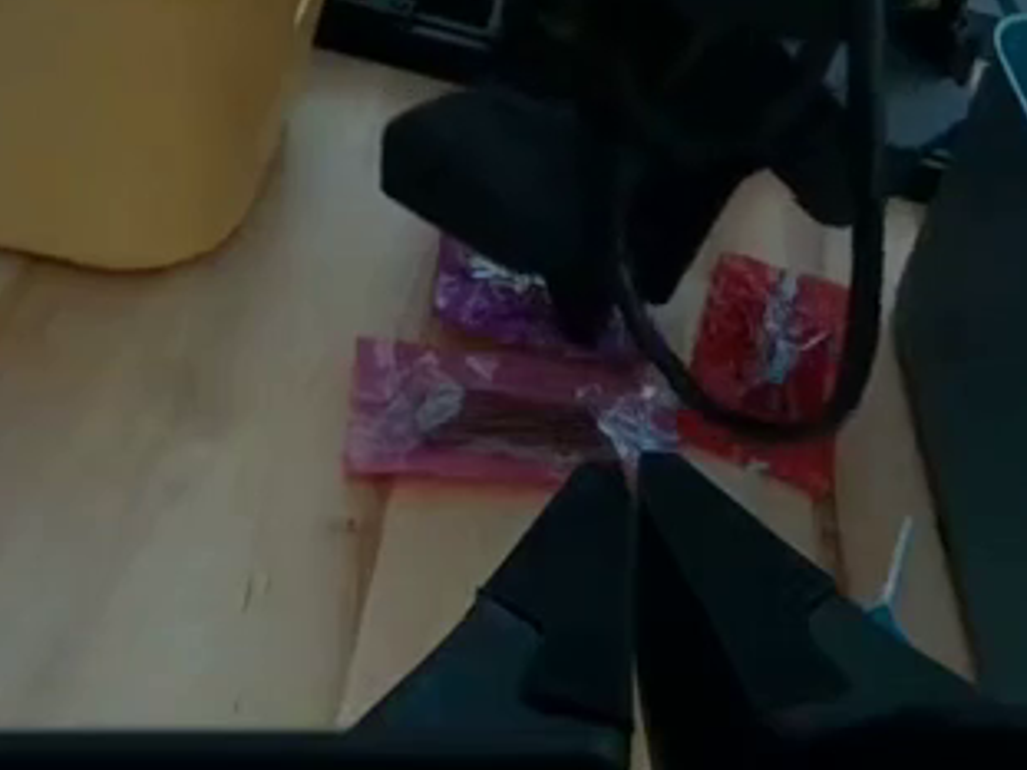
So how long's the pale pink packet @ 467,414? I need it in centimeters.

10.8

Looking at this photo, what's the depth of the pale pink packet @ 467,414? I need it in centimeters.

34.6

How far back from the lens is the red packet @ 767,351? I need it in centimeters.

39.9

